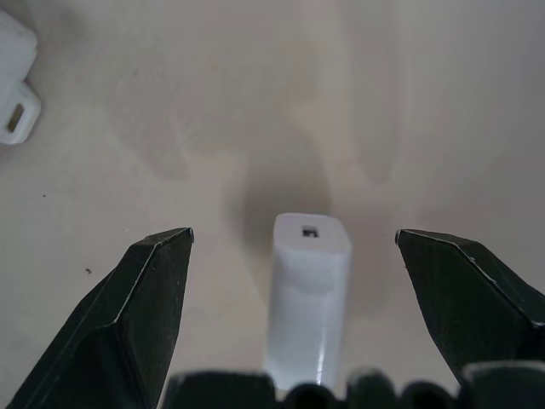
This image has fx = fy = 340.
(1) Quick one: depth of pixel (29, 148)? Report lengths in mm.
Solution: That's 127 millimeters.
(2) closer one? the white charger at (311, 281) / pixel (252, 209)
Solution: The white charger at (311, 281) is closest.
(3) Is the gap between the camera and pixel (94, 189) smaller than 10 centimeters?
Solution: No.
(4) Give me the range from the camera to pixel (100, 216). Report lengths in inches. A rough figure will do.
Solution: I'd estimate 5 inches.
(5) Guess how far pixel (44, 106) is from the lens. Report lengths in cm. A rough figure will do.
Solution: About 12 centimeters.
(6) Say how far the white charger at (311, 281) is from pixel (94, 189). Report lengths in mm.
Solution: They're about 92 millimeters apart.
